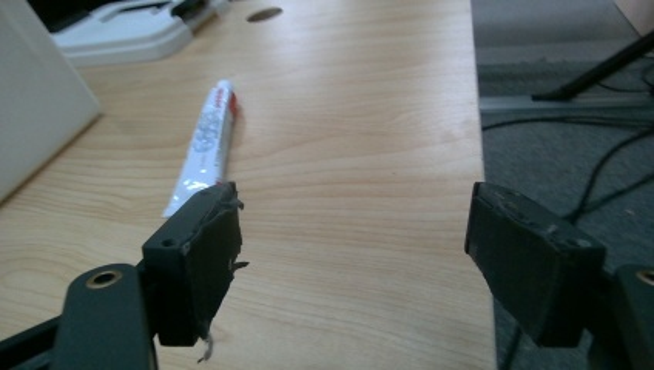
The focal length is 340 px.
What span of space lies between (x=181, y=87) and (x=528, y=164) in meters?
1.09

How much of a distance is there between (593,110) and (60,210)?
1.52m

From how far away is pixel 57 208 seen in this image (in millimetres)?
226

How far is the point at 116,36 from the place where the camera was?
40.6 cm

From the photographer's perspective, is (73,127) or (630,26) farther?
(630,26)

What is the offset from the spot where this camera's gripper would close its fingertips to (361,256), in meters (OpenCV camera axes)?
(0.007, 0.026, 0.040)

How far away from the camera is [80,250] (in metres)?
0.19

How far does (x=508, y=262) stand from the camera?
0.08 m

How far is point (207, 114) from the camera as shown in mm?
243

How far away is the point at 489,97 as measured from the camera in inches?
53.95

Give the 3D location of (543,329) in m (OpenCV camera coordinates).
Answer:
(0.044, 0.029, 0.068)

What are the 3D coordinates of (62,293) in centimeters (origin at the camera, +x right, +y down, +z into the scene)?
(-13.7, 5.7, 17.3)

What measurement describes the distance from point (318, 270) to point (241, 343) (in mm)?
43

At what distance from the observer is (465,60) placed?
0.848ft

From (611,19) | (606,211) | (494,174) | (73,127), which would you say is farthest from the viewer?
(611,19)

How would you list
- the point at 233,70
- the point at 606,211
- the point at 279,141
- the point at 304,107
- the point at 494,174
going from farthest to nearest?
the point at 494,174 > the point at 606,211 > the point at 233,70 > the point at 304,107 > the point at 279,141

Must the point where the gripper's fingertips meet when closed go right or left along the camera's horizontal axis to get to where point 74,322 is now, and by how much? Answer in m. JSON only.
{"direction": "left", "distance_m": 0.049}

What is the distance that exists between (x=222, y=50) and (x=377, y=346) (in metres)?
0.36

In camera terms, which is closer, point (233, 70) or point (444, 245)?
point (444, 245)

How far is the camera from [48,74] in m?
0.26

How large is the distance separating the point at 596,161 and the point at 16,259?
1.32 meters

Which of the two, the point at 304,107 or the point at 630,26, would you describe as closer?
the point at 304,107

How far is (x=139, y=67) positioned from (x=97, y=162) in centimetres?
18.5

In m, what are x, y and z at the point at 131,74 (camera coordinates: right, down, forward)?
(-0.222, -0.125, 0.380)

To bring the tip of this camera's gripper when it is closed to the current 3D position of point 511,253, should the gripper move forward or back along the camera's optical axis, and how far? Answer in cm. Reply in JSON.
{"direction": "back", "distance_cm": 3.5}

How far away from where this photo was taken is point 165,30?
394 millimetres

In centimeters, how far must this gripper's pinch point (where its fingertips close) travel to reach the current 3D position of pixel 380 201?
6.4
